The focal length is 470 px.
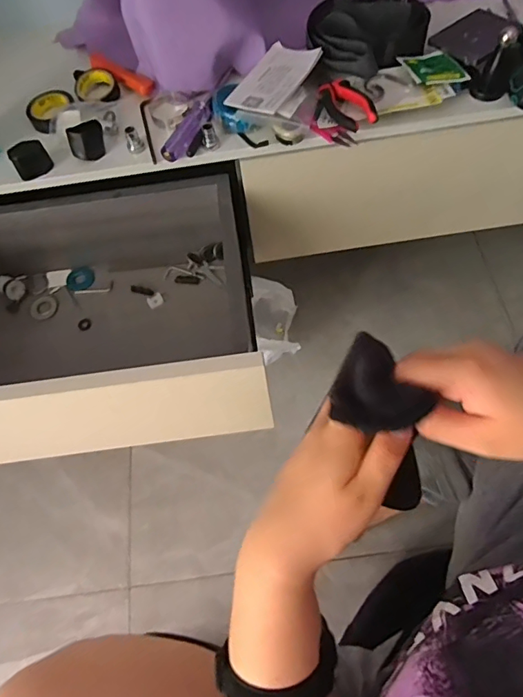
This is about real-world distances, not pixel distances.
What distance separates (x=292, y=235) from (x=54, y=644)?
77.7 cm

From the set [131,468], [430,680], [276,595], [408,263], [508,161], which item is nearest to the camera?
[430,680]

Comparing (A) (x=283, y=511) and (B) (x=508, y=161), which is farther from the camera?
(B) (x=508, y=161)

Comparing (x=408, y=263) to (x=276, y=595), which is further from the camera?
(x=408, y=263)

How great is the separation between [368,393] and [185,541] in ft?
2.225

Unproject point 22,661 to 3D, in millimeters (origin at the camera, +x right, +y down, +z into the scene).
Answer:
(-383, 501, 753)

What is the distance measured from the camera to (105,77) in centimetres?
64.3

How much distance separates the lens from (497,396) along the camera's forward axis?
255mm

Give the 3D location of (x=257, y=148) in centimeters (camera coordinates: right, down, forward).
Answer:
(-0.6, -25.1, 59.1)

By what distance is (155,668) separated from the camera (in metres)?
0.362

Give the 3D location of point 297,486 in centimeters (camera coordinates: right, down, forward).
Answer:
(2.2, 8.4, 28.6)

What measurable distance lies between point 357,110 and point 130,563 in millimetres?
784

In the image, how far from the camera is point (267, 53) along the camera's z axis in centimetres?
62.4

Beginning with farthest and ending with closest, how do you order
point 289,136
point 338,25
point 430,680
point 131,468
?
point 131,468, point 338,25, point 289,136, point 430,680

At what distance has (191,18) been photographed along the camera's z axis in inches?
22.08

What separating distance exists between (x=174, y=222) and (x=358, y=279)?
447mm

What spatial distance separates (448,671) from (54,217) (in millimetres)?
686

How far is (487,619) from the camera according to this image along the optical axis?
250mm

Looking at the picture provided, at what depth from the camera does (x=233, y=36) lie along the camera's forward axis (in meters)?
0.586

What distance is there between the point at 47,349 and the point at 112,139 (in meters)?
0.316

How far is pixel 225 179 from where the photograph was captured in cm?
65.7

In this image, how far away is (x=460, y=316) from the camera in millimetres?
974

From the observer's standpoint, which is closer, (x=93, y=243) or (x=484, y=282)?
(x=93, y=243)
